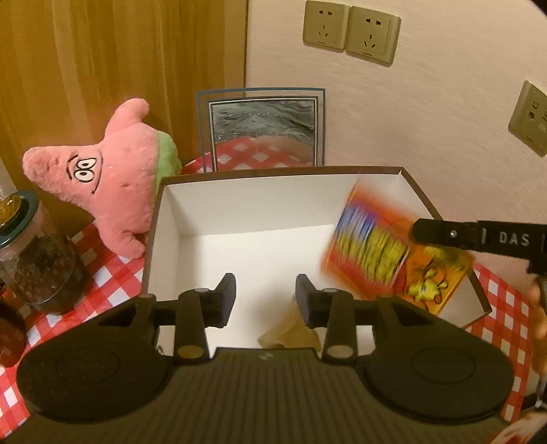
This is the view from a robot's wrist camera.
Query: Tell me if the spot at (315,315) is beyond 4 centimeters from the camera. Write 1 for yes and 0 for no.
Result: 1
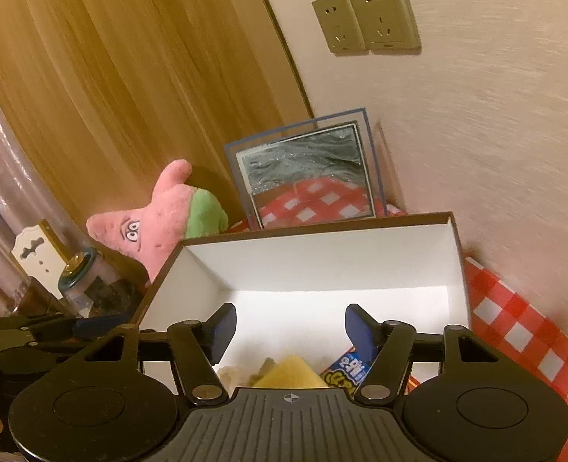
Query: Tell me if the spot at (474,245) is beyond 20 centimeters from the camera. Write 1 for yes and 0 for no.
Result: 1
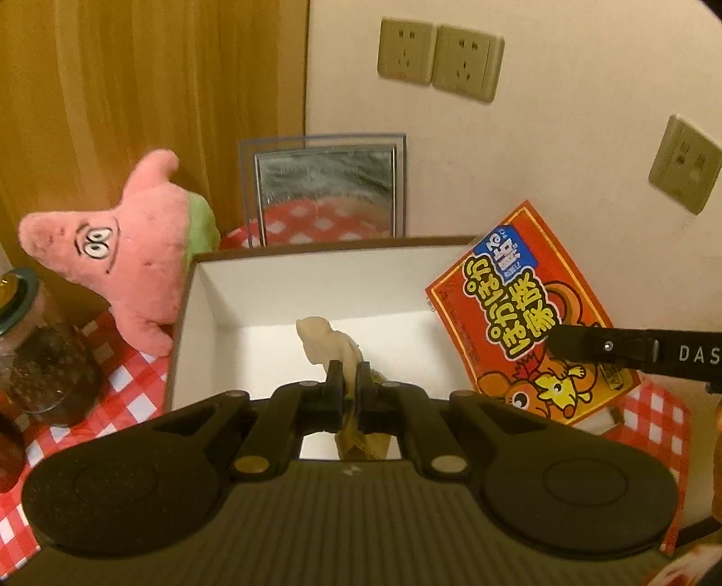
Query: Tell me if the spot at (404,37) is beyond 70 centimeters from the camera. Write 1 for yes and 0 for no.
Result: 0
